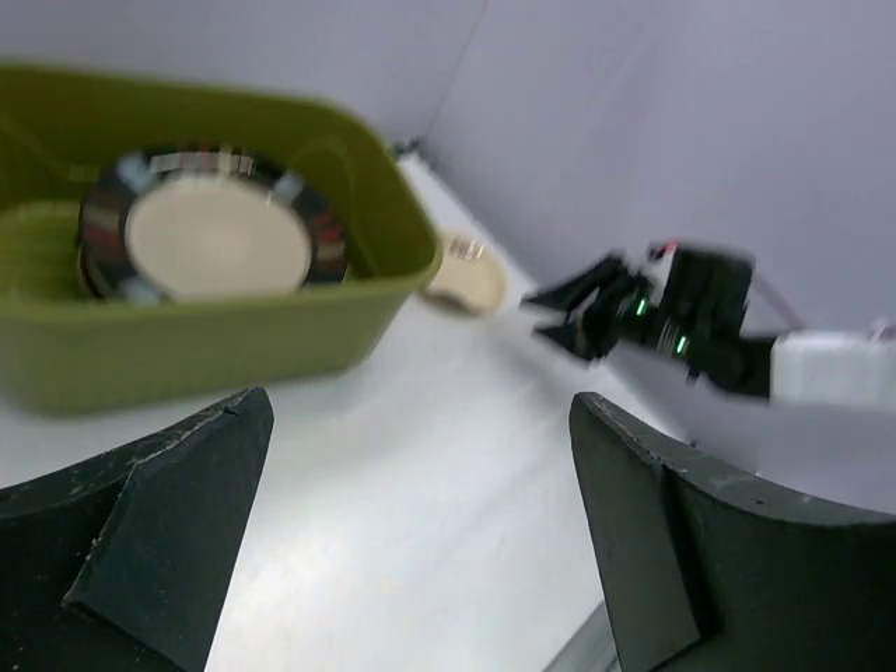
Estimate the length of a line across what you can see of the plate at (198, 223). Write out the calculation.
True size ≈ 22.1 cm
Edges: (80, 231), (334, 214)
Apparent size = √((334 - 80)² + (231 - 214)²) = 255 px
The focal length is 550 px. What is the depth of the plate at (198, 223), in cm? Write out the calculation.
Depth = focal length × true size / apparent size = 550 × 22.1 / 255 = 47.7 cm
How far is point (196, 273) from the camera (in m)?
0.474
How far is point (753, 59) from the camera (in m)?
0.605
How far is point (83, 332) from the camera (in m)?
0.351
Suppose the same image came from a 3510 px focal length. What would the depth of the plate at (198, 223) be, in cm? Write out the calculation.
Depth = focal length × true size / apparent size = 3510 × 22.1 / 255 = 304.2 cm
